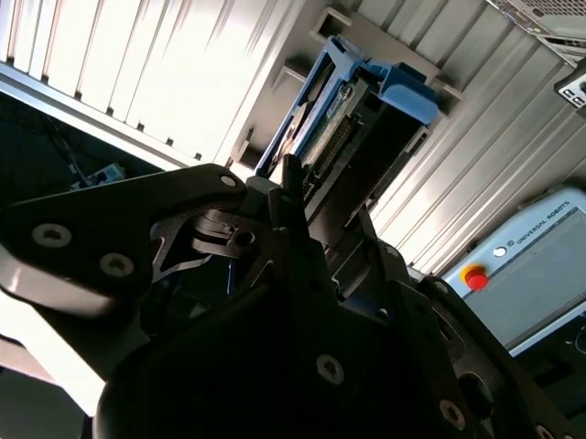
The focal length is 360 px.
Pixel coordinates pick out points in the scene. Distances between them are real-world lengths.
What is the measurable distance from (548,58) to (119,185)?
1.639 ft

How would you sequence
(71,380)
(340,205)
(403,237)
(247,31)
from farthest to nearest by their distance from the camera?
(403,237)
(247,31)
(340,205)
(71,380)

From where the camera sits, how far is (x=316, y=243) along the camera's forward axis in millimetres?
99

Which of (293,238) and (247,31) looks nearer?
(293,238)

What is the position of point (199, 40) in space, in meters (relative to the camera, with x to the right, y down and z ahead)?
(-0.105, -0.201, 0.407)

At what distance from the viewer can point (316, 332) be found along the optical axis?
7.3cm

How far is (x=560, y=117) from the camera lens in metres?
0.447

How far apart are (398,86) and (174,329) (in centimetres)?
9.3

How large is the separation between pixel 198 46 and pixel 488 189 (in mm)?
419

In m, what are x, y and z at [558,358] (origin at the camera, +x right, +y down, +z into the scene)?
(1.393, 0.740, 1.874)

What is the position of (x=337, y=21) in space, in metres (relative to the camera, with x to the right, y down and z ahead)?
(0.047, -0.202, 0.370)

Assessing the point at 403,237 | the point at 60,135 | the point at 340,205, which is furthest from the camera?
the point at 60,135

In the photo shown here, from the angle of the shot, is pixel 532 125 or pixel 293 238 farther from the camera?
pixel 532 125

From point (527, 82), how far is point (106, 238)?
1.649 feet

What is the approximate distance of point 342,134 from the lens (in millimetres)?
128

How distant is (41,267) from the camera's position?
0.206ft

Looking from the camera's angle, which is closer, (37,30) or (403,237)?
(37,30)

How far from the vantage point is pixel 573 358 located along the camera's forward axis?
1865 mm

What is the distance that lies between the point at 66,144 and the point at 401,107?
1.520m

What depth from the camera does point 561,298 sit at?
1.851ft

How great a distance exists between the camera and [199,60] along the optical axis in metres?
0.418

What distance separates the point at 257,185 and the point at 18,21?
447 mm

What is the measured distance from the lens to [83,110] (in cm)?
44.6
